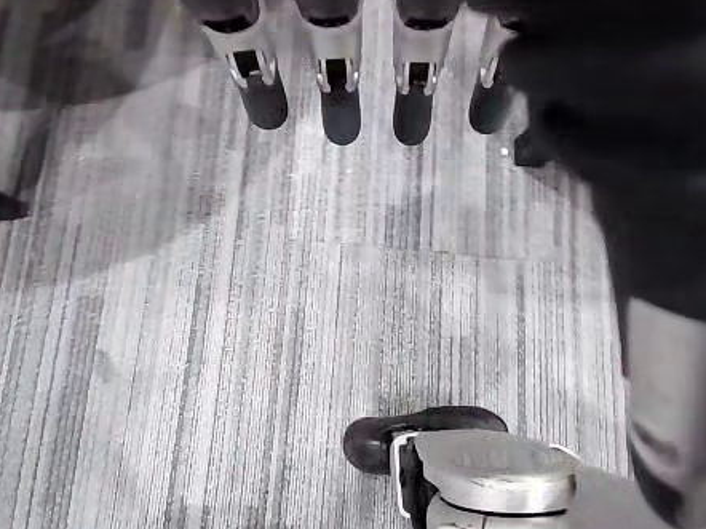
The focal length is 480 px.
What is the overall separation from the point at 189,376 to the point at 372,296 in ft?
0.747

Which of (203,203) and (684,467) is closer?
(684,467)

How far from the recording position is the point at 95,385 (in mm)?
572

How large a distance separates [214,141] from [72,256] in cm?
21.2

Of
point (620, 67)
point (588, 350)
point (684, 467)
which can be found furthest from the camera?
point (588, 350)

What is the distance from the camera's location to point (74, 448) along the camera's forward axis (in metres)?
0.563

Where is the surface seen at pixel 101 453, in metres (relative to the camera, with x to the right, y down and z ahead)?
(-0.274, 0.206, 0.561)

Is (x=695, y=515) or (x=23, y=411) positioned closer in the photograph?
(x=695, y=515)

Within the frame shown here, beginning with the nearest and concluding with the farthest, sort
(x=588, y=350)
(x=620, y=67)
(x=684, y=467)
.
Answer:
(x=620, y=67), (x=684, y=467), (x=588, y=350)

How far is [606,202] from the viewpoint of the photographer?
0.062 m

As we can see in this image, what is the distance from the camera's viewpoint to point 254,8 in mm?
123

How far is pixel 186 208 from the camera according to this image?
0.601 metres

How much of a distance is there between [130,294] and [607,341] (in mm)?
572

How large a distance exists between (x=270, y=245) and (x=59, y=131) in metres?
0.289

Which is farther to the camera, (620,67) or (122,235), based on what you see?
(122,235)

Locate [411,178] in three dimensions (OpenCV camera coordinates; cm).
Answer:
(7.5, -11.1, 60.7)

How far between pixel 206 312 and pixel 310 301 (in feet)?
0.395

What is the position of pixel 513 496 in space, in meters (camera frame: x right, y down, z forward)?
(0.074, 0.106, 0.220)

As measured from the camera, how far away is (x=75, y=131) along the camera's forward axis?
0.612 metres

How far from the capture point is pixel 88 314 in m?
0.583

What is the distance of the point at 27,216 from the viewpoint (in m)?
0.598

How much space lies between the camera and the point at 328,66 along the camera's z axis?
0.537 ft

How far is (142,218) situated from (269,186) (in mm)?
153
